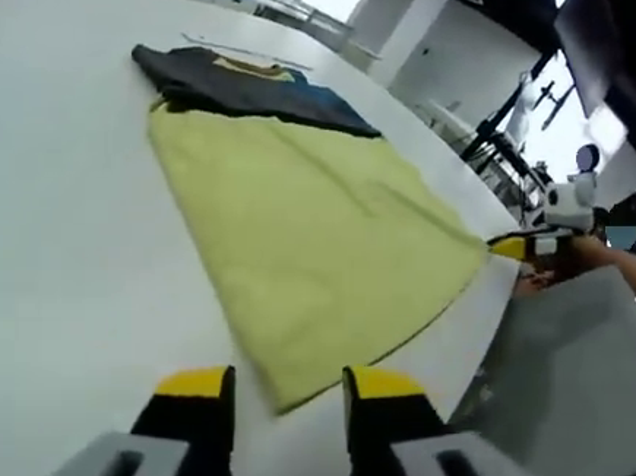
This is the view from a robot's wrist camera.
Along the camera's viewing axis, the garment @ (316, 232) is 21.9 cm out.
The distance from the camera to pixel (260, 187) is 22.0 cm.
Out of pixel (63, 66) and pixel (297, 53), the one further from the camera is pixel (297, 53).
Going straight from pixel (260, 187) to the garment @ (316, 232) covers 5.2 cm.
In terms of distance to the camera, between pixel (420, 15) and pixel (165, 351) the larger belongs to pixel (420, 15).
